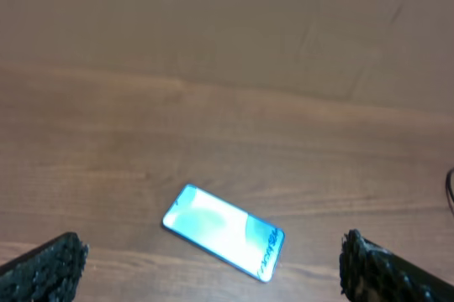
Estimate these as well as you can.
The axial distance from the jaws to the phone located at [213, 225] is 22.0 cm.
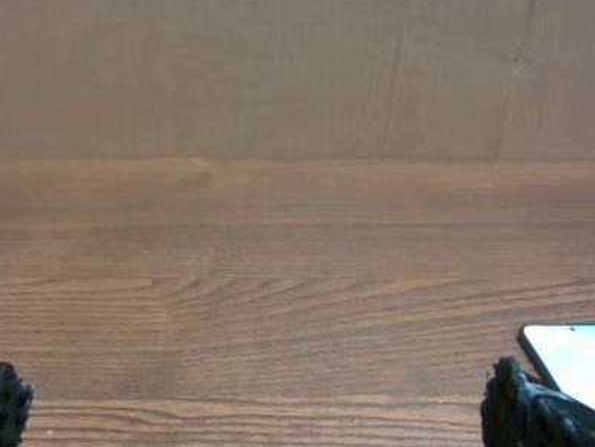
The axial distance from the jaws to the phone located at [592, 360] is 17.7 cm.
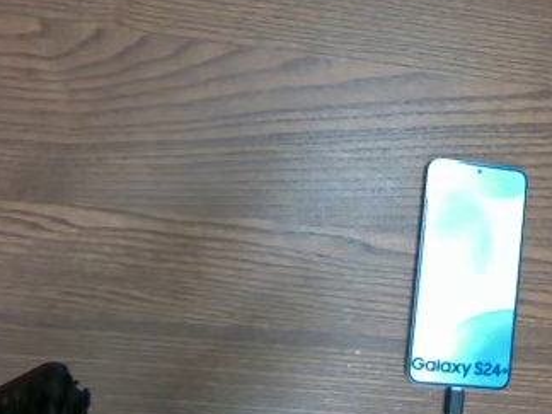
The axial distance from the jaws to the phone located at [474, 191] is 29.1 cm.
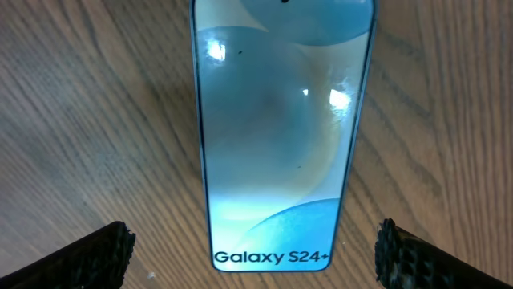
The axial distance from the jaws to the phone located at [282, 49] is 4.7 cm.
